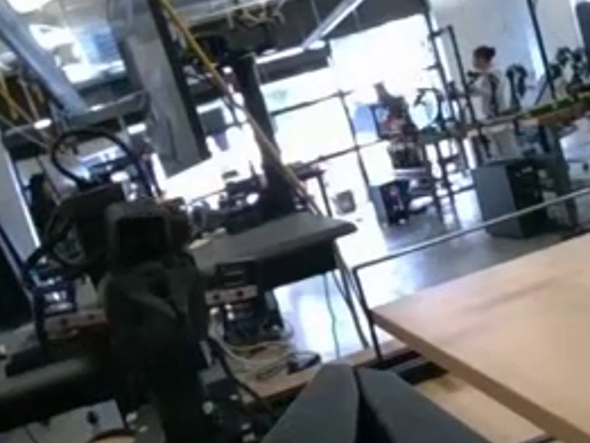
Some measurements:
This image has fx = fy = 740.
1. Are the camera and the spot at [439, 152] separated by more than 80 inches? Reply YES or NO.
YES
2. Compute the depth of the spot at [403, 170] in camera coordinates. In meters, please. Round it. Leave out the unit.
4.78
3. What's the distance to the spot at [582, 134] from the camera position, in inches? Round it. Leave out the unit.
173
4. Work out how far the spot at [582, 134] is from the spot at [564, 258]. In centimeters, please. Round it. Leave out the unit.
418
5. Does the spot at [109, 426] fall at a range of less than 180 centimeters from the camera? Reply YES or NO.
YES
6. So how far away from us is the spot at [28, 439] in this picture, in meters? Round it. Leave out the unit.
1.02
